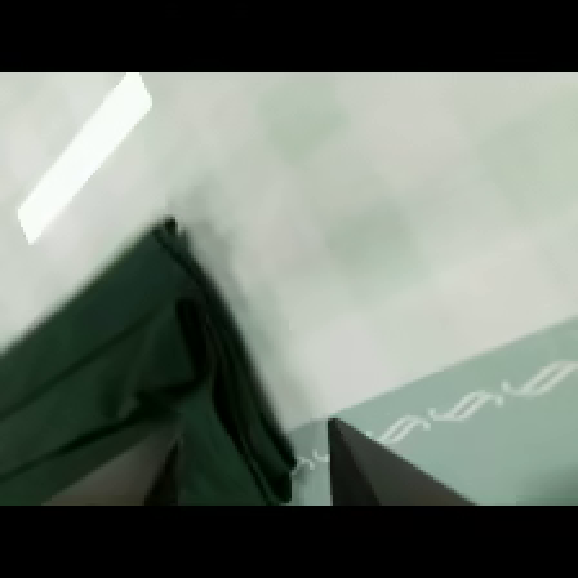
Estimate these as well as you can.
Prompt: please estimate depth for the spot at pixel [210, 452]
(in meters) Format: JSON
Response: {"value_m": 0.343}

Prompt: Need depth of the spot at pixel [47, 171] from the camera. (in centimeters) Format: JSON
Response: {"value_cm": 39.4}

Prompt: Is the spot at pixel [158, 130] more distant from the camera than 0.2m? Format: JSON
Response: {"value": true}

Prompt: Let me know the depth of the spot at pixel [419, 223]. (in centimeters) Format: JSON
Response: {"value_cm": 25.0}

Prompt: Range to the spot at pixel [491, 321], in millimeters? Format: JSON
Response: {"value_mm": 239}

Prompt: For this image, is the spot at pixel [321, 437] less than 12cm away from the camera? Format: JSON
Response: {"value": false}

